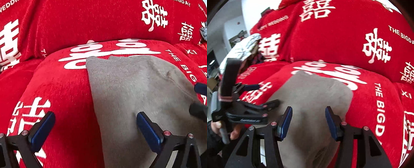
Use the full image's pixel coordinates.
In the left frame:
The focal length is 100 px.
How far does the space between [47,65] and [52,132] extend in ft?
0.882

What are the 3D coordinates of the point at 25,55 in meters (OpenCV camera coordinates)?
(-0.405, -0.149, 0.372)

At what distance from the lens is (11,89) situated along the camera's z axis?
253mm

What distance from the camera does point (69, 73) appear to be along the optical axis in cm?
26.3

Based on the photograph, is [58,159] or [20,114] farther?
[20,114]

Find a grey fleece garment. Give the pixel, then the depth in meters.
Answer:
(138, 96), 0.146 meters

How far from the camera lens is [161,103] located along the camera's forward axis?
13.5cm

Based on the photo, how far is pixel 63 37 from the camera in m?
0.375

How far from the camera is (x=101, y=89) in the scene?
0.519ft

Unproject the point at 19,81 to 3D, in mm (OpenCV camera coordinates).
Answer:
(-341, -9, 287)

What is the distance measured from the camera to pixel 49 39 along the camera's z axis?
0.367m

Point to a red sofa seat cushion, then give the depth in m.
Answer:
(66, 90), 0.219 m

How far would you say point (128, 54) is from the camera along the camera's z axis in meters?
0.314

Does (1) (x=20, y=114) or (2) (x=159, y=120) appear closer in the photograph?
(2) (x=159, y=120)

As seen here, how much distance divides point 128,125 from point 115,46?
1.111 ft

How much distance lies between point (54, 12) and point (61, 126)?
17.09 inches

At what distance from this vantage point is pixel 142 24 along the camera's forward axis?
0.375 metres

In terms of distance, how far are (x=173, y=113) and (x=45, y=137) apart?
17.4cm

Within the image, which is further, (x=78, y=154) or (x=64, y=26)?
(x=64, y=26)
